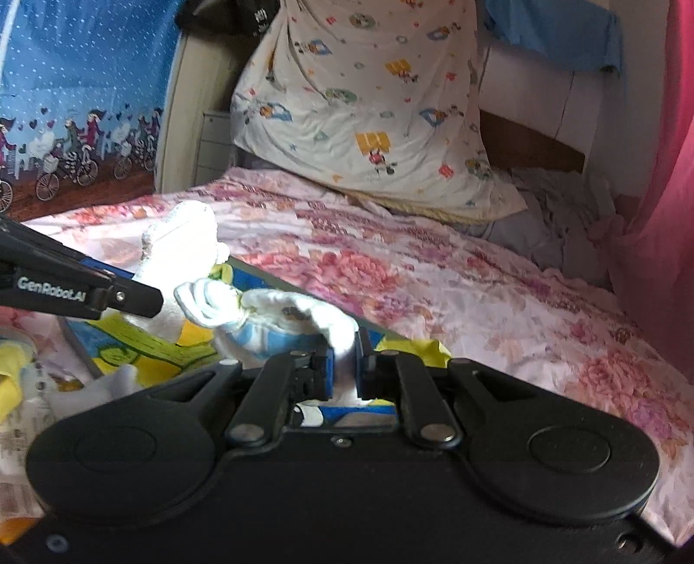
In the comparison between the spot at pixel (118, 230) and the spot at pixel (466, 82), the closer to the camera is the spot at pixel (118, 230).
In the comparison between the spot at pixel (82, 222) and the spot at pixel (512, 80), the closer to the camera is the spot at pixel (82, 222).
In the comparison between the spot at pixel (461, 327) and the spot at pixel (329, 236), the closer to the camera is the spot at pixel (461, 327).
The distance between the lens and the spot at pixel (418, 219) is 857 millimeters.
The straight-line distance between the spot at pixel (461, 327) and the spot at pixel (118, 230) is 435 millimeters.
